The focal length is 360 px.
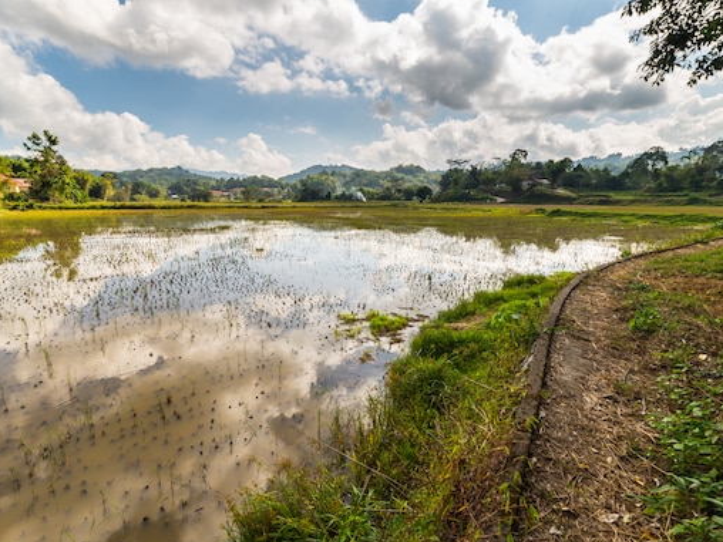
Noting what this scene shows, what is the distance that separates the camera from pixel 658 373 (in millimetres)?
4406

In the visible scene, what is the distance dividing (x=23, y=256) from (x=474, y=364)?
20.3 metres

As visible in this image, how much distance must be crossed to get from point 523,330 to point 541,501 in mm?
3757

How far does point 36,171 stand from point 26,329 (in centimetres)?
6690

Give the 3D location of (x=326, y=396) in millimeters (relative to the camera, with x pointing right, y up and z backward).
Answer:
(-585, -1998, -5644)

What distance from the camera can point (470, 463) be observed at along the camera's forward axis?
2.96m

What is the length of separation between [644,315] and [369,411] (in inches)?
187

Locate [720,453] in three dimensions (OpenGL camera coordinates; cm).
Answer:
(243, -125, -268)

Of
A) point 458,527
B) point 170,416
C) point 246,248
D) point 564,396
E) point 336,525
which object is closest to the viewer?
point 458,527

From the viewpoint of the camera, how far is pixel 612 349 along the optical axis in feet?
17.2

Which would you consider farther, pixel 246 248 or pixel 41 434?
pixel 246 248

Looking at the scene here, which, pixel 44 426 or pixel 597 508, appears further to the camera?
pixel 44 426

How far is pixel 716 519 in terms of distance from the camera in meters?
2.01

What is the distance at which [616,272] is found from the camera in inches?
427

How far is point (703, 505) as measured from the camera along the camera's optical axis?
2.30 m

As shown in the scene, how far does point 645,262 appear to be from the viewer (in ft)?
40.8

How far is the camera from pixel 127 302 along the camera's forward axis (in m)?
9.53

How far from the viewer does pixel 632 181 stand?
3256 inches

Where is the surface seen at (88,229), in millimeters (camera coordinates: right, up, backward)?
(-21328, 3210, -25998)

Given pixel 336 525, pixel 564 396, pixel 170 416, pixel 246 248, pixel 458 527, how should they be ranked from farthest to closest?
1. pixel 246 248
2. pixel 170 416
3. pixel 564 396
4. pixel 336 525
5. pixel 458 527

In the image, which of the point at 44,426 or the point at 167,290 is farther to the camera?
the point at 167,290

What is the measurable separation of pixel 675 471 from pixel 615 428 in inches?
26.3

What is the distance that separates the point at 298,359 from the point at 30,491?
407cm
